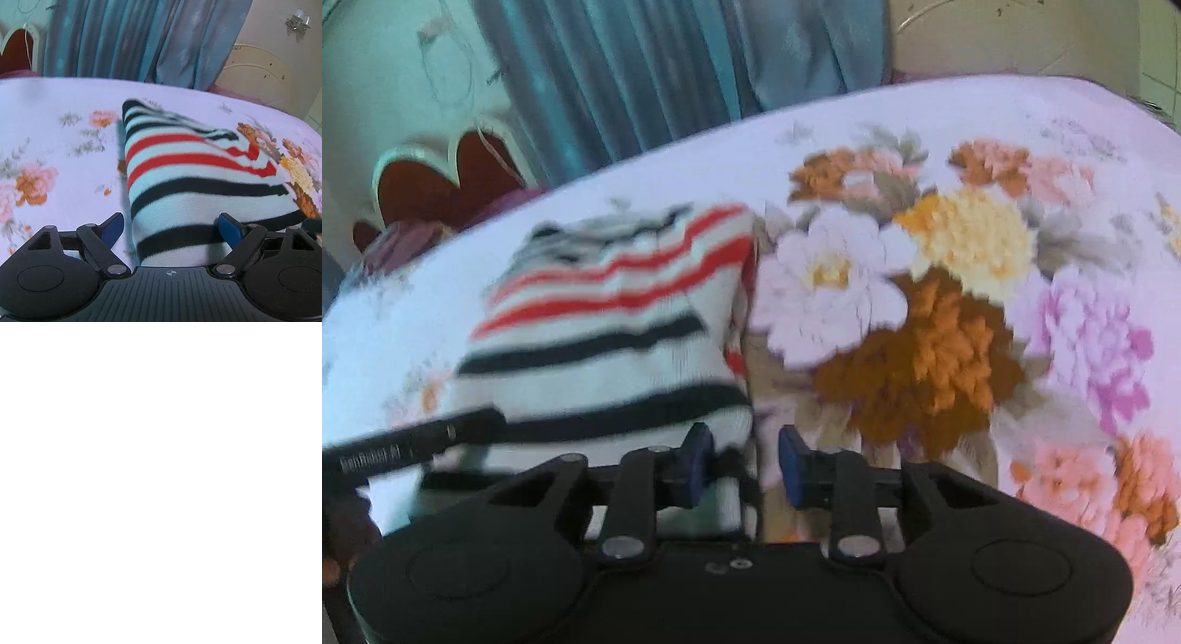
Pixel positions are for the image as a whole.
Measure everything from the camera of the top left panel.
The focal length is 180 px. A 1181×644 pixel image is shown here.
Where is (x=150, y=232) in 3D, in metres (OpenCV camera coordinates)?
(-0.009, 0.054, 0.134)

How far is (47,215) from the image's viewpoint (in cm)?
17.5

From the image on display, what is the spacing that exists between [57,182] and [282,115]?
844 millimetres

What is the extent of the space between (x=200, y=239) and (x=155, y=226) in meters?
0.035

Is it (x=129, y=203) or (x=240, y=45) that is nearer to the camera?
(x=129, y=203)

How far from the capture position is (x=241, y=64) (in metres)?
1.455

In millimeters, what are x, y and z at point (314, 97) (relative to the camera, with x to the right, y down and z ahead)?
(2158, -960, 1858)

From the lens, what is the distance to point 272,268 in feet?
0.167

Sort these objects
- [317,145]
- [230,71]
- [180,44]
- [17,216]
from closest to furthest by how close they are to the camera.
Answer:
[17,216]
[317,145]
[180,44]
[230,71]

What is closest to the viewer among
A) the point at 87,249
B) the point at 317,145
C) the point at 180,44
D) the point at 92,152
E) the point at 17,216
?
the point at 87,249

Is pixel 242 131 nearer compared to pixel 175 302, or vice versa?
pixel 175 302

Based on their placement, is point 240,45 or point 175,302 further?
point 240,45

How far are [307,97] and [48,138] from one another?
2.809 m

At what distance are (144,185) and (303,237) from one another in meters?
0.133

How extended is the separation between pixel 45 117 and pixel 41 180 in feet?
0.537

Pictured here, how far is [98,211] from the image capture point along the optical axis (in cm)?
19.9

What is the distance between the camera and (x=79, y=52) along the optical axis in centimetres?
116.9

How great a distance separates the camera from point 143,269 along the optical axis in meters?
0.060

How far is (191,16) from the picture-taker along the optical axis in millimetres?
1086

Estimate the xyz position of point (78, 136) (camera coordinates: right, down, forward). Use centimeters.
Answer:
(-13.8, -4.2, 28.7)

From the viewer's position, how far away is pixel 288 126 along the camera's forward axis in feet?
1.973

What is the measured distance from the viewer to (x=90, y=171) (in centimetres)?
24.0

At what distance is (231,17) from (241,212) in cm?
163.7
